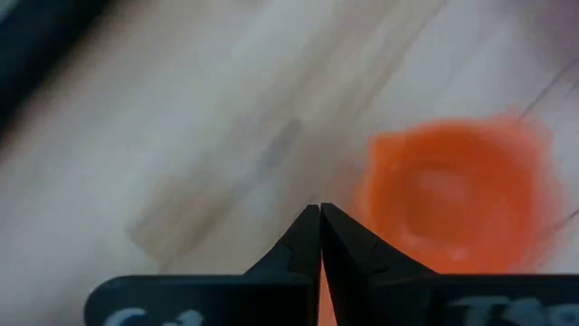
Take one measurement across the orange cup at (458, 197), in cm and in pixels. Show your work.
True size ≈ 8.5 cm
Opposite edges: (357, 204), (548, 191)
Apparent size = √((548 − 357)² + (204 − 191)²) = 191 px
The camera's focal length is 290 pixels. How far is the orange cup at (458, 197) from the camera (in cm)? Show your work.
Distance from the camera = focal length × true size / apparent size = 290 × 8.5 / 191 = 12.9 cm
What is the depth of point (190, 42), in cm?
13.3
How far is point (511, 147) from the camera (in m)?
0.129
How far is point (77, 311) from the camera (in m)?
0.129
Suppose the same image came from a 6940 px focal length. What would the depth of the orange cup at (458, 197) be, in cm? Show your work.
Distance from the camera = focal length × true size / apparent size = 6940 × 8.5 / 191 = 308.8 cm
